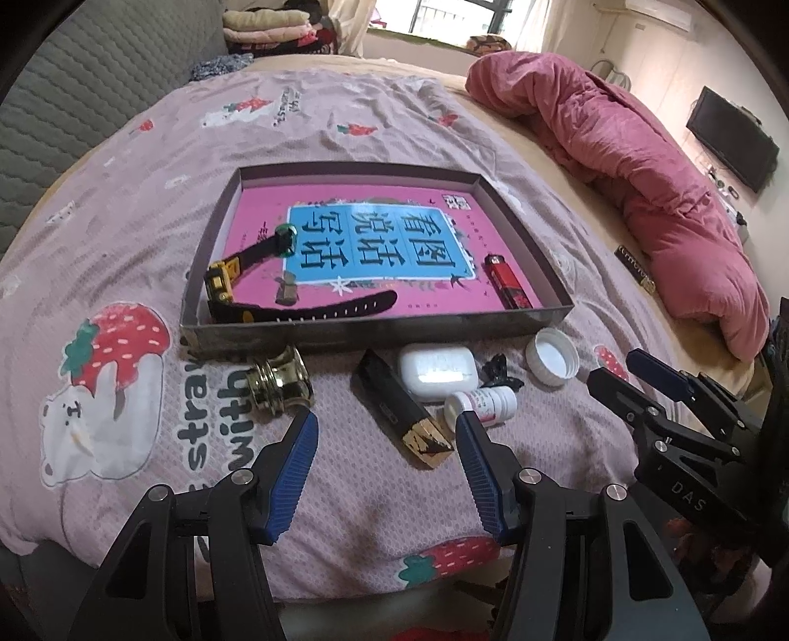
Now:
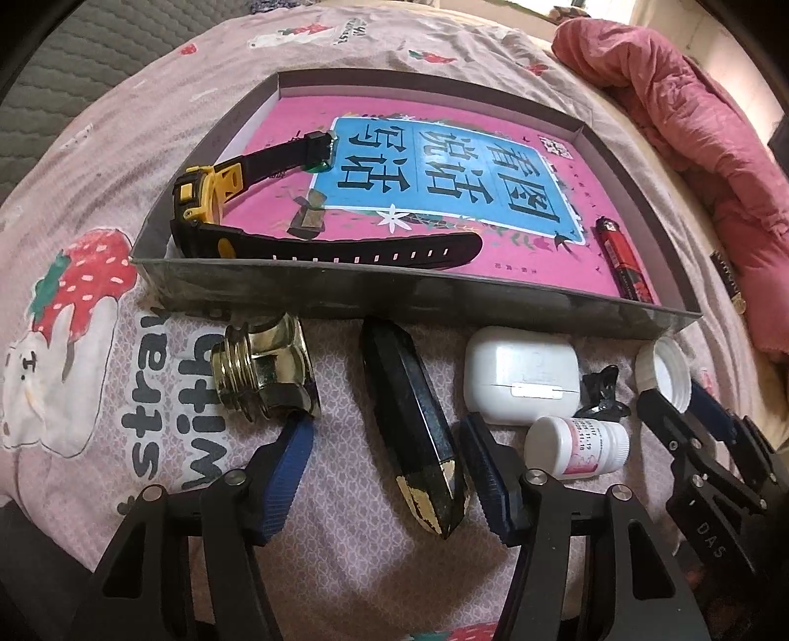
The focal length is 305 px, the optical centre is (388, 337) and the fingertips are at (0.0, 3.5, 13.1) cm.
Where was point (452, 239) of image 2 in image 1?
[378, 296]
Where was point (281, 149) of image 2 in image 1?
[262, 244]
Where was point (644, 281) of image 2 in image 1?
[524, 293]
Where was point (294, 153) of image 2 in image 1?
[269, 246]
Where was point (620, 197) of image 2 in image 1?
[507, 232]
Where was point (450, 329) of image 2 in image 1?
[384, 349]
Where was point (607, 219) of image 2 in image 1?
[493, 254]
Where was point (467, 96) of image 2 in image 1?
[385, 173]
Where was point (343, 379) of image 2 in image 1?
[325, 387]
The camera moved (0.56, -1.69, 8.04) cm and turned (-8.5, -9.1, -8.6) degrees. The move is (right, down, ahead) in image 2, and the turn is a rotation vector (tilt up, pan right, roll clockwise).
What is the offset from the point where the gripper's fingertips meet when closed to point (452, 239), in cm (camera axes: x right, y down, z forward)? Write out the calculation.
Same point in image 1: (378, 296)
Lens distortion: too large to triangulate
Depth by eye ~ 11.6 cm
Right of the camera ~ 2.6 cm
Down from the camera ~ -3.9 cm
From the fingertips = (right, down, depth) - fingertips = (2.6, -3.9, 11.6) - (0.0, 3.5, 13.1) = (2.6, -7.4, -1.5) cm
Between the fingers? no
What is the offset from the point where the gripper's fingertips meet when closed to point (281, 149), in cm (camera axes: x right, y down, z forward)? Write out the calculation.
Same point in image 1: (262, 244)
Lens distortion: too large to triangulate
Depth by eye ~ 12.9 cm
Right of the camera ~ -5.5 cm
Down from the camera ~ -9.7 cm
From the fingertips = (right, down, depth) - fingertips = (-5.5, -9.7, 12.9) - (0.0, 3.5, 13.1) = (-5.5, -13.2, -0.2) cm
Between the fingers? no
